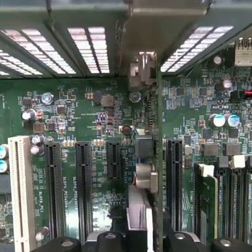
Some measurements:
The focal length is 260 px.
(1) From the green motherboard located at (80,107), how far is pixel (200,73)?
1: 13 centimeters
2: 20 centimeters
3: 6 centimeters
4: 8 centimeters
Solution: 4: 8 centimeters
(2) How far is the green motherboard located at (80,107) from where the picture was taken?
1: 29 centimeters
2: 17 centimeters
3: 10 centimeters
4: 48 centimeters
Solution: 2: 17 centimeters
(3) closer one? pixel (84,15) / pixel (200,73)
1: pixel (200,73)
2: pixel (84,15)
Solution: 2: pixel (84,15)
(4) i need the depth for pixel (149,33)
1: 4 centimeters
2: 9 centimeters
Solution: 2: 9 centimeters
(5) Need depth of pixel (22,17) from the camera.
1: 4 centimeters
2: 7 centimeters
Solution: 2: 7 centimeters
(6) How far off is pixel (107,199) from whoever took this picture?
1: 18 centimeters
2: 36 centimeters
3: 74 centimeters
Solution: 1: 18 centimeters
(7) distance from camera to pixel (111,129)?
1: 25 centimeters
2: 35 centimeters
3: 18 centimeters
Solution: 3: 18 centimeters
